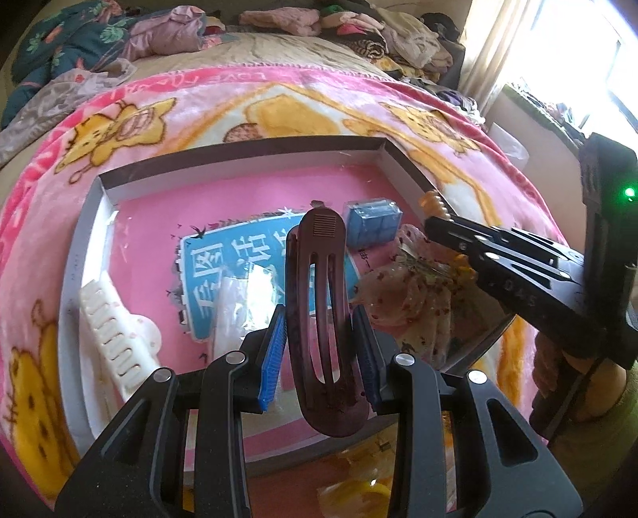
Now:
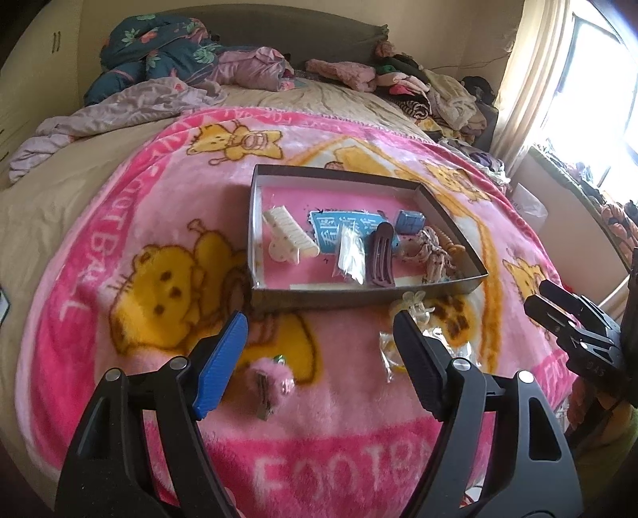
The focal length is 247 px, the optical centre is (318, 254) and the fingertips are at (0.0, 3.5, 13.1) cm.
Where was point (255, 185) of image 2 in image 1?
[95, 214]
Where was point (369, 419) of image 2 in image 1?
out of view
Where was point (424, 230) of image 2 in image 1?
[402, 236]
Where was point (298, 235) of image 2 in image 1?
[122, 349]
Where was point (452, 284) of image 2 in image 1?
[471, 356]
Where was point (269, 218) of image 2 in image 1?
[82, 310]
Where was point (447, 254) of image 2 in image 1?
[452, 280]
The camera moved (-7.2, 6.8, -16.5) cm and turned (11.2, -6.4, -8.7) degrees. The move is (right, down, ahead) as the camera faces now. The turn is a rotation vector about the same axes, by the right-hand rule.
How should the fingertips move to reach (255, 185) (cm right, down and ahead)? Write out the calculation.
In image 1: (95, 214)
Lens distortion: too large to triangulate
Estimated depth: about 33.0 cm
Right of the camera: about -8.9 cm
Down from the camera: about -9.7 cm
Offset = (right, down, depth) - fingertips = (-8.9, -9.7, 33.0) - (0.0, 3.5, 13.1) = (-8.9, -13.2, 19.9) cm
Would closing now pinch that exact spot? no
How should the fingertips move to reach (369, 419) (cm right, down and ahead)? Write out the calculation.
In image 1: out of view, so can't triangulate
Estimated depth: about 17.9 cm
Right of the camera: about 4.5 cm
Down from the camera: about 14.6 cm
Offset = (right, down, depth) - fingertips = (4.5, 14.6, 17.9) - (0.0, 3.5, 13.1) = (4.5, 11.1, 4.8) cm
Would closing now pinch that exact spot? no
